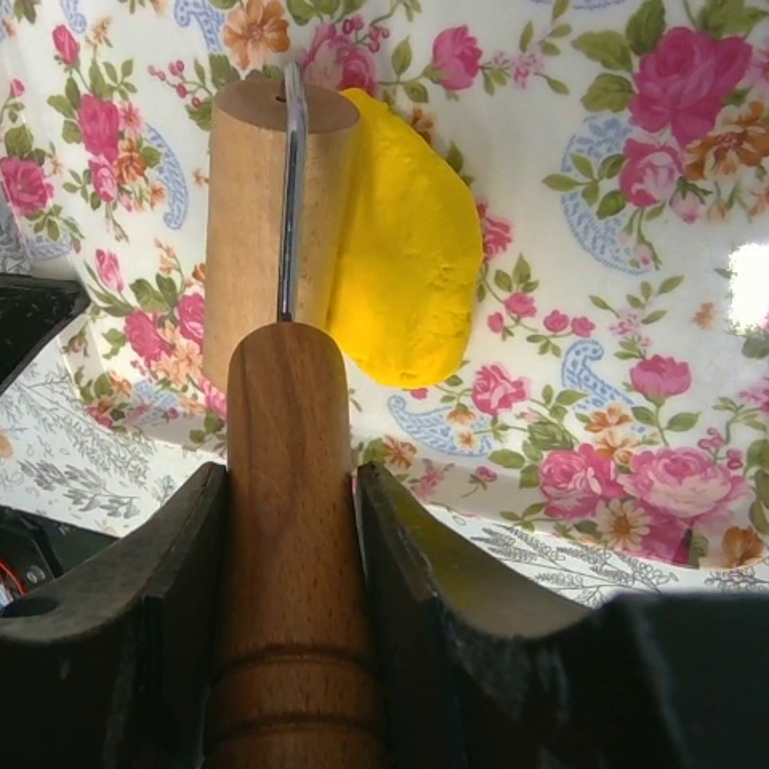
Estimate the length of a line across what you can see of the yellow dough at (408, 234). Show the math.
Actual size: about 7.9 cm
Opposite edges: (398, 387), (416, 133)
Size in pixels = sqrt((416 - 398)^2 + (387 - 133)^2) = 255 px
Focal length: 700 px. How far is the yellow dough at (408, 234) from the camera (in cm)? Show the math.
Depth = focal length * actual size / size in pixels = 700 * 7.9 / 255 = 21.7 cm
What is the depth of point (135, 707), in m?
0.071
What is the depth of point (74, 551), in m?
0.479
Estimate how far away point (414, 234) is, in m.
0.201
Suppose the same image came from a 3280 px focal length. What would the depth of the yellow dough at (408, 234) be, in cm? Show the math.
Depth = focal length * actual size / size in pixels = 3280 * 7.9 / 255 = 101.6 cm
